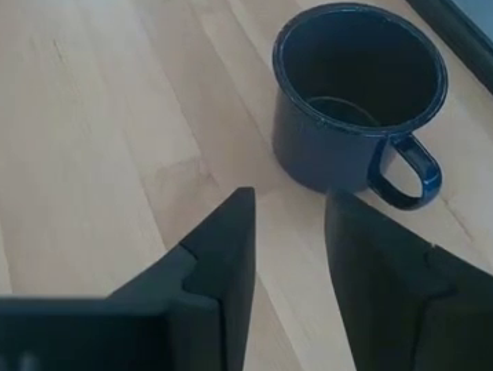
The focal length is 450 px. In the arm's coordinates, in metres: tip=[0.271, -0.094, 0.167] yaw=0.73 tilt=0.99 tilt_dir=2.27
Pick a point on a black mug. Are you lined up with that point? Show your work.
Black mug: at (358, 62)
Going straight down, the gripper lands at: (253, 365)
Gap right in the picture ≈ 0.072 m
Gap up in the picture ≈ 0.184 m
Picture right, in the arm's axes = (cos(yaw), sin(yaw)) = (cos(0.73), sin(0.73)) = (0.745, 0.667)
Picture up, in the arm's axes = (-sin(yaw), cos(yaw)) = (-0.667, 0.745)
Move = gap right × picture right + gap up × picture up = 0.072 × (0.745, 0.667) + 0.184 × (-0.667, 0.745) = (-0.069, 0.185) m
Goal = tip + move = (0.271, -0.094) + (-0.069, 0.185) = (0.202, 0.091) m
Length of the move = √((-0.069)² + 0.185²) = 0.197 m
Lined up (within 0.02 m)? 0.197 ≥ 0.02, so no
